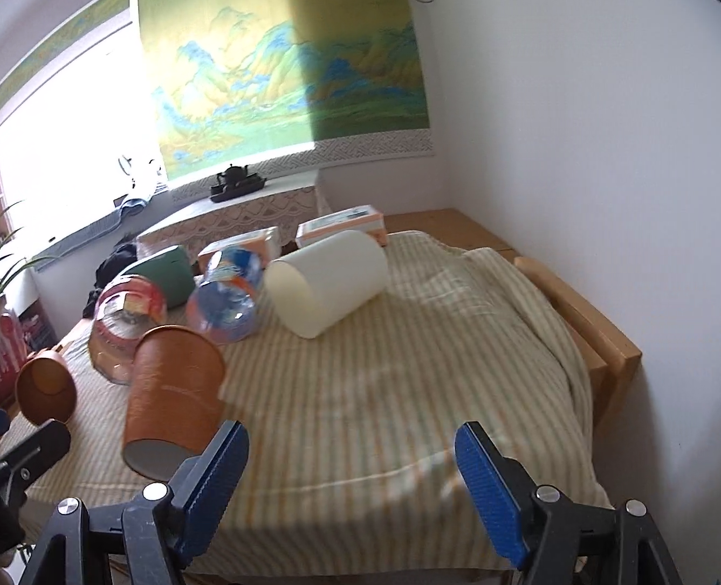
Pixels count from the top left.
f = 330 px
(1) Tell me how far into the scene the striped cloth located at (375, 383) sits, measured from the camera.
Solution: 0.7 ft
(2) Find the distance between point (144, 145) and the camera.
Solution: 5.1 ft
(3) Less than 8 ft from the camera: is that where point (417, 183) is? Answer yes or no.
Solution: yes
(4) Can you tell if point (479, 461) is more than 0.18 ft away from the camera? Answer yes or no.
Solution: yes
(5) Roughly how far is the striped cloth located at (375, 383) from point (202, 98) in the actual scene?
Solution: 6.1 ft
(6) distance camera point (196, 186)
Solution: 5.3 ft
